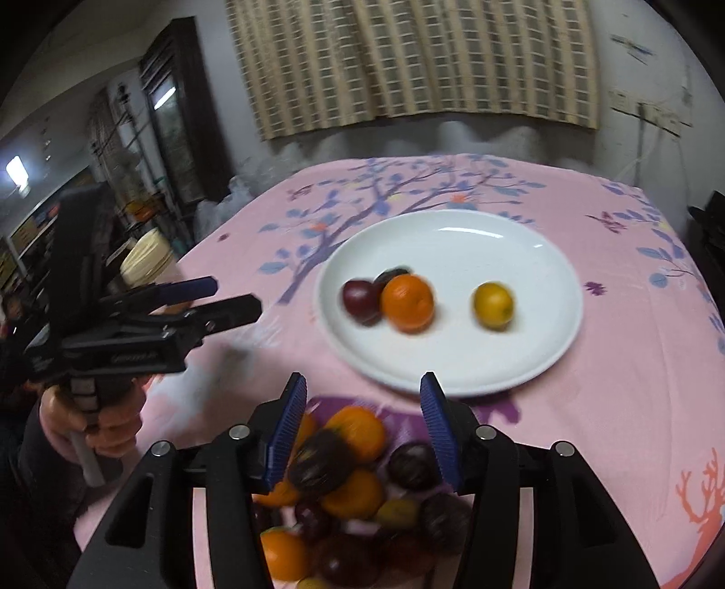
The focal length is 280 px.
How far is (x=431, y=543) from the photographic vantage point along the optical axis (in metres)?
0.105

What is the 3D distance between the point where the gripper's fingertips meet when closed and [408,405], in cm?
8.1

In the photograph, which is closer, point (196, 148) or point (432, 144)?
point (432, 144)

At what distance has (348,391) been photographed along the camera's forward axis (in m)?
0.214

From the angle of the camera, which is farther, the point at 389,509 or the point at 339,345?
the point at 339,345

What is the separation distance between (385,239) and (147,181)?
2.335 metres

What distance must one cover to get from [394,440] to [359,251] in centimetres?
21.4

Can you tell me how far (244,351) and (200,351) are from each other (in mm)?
67

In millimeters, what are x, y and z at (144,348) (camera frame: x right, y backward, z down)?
(-101, -98, 18)

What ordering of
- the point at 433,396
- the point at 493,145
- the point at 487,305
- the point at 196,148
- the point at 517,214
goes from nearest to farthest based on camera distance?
the point at 433,396 → the point at 487,305 → the point at 517,214 → the point at 493,145 → the point at 196,148

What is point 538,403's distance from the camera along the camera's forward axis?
0.550 feet

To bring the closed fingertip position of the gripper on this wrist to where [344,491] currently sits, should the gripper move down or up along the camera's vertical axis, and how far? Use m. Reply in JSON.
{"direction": "down", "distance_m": 0.067}

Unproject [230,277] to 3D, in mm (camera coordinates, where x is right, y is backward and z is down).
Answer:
(-201, -383, -47)

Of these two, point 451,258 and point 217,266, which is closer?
point 451,258

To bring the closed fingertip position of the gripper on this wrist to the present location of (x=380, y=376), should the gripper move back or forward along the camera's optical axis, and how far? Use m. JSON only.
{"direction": "forward", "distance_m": 0.053}

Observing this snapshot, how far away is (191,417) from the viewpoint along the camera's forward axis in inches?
8.71

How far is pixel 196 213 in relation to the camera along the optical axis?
1.108 m

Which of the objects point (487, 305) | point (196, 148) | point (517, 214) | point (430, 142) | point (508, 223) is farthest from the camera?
point (196, 148)

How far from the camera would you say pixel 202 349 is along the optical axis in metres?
0.287

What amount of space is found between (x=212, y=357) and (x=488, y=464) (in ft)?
0.968

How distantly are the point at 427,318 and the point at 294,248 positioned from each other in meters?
0.256

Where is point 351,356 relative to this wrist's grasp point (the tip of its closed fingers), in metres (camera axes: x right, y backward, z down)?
(-0.010, -0.071, -0.002)

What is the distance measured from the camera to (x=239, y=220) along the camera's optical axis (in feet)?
1.777

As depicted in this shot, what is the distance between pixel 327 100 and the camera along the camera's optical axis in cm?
81.6

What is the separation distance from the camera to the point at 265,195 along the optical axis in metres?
0.609

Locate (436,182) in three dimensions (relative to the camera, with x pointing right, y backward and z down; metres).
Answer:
(0.132, -0.467, -0.234)

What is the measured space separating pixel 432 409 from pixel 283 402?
5.5 cm
